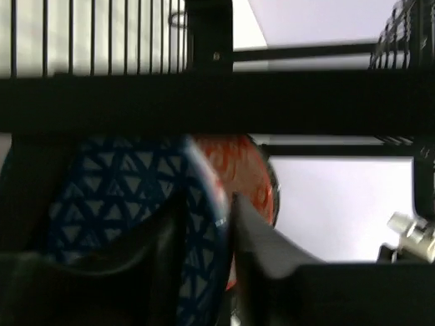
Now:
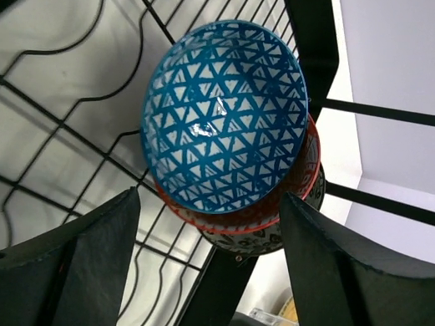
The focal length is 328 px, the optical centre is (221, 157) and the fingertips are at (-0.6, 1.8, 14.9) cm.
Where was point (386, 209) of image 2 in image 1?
[323, 154]
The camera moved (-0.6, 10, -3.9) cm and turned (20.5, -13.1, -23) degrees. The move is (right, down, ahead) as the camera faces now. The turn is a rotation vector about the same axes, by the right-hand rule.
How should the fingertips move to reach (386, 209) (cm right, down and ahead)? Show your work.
In image 1: (323, 154)
Lens distortion: small
Without the rotation = (323, 154) rotated by (-20.5, 13.1, 23) degrees = (391, 348)
Parallax in y = 348 − 209 = 139 px
Pixels from centre = 348 − 157 = 191 px
Depth = (focal length × move down − pixels from centre × move ahead) ÷ parallax = (328 × 10 − 191 × (-3.9)) ÷ 139 = (3280 − (-744.9)) ÷ 139 = 4024.9 ÷ 139 = 29.0 cm
Right of the camera ≈ 14.8 cm
Down from the camera ≈ 4.6 cm
From the fingertips = (right, down, depth) − fingertips = (14.8, 4.6, 29.0) − (-0.6, 1.8, 14.9) = (15.4, 2.8, 14.1) cm
Is that point where the fingertips would close? no
